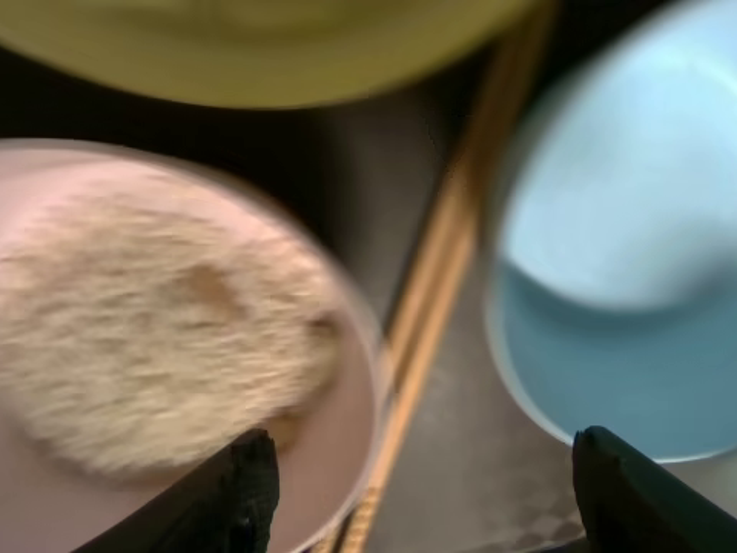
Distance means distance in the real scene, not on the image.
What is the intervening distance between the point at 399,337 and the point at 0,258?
4.27 inches

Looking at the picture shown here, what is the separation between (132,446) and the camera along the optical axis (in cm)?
15.5

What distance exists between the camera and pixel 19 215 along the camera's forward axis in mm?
127

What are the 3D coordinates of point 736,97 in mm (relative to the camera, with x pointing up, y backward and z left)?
(53, -134, -107)

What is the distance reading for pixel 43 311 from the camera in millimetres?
139

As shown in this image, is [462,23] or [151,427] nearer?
[462,23]

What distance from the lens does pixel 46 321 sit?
0.140 m

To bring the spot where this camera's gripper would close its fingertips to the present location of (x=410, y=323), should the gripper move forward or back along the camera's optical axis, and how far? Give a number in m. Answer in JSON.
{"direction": "forward", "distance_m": 0.066}

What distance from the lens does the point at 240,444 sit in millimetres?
86

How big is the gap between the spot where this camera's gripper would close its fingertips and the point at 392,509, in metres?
0.118

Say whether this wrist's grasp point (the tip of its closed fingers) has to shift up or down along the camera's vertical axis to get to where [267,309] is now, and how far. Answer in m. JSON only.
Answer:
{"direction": "up", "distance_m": 0.025}

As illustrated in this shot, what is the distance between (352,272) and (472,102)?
0.201 ft

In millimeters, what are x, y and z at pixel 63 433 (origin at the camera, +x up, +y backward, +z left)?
(-45, -150, 86)

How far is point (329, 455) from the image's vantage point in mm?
138

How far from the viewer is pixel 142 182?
5.12 inches

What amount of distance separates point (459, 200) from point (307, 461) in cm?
8.7

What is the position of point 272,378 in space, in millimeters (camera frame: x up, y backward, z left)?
(-30, -152, 28)

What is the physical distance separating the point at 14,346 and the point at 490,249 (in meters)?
0.135

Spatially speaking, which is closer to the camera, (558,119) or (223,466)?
(223,466)

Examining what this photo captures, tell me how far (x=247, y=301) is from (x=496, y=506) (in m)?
0.136

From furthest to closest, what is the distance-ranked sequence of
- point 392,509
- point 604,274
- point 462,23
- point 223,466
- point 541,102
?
point 392,509 > point 604,274 > point 541,102 > point 462,23 > point 223,466

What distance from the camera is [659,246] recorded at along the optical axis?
0.514 ft

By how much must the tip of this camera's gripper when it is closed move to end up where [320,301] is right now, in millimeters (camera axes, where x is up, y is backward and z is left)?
(27, -50, 23)

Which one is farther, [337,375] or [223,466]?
[337,375]

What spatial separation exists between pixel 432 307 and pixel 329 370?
3.7cm

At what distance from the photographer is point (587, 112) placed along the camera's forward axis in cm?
13.8

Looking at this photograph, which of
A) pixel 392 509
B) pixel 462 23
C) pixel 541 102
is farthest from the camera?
pixel 392 509
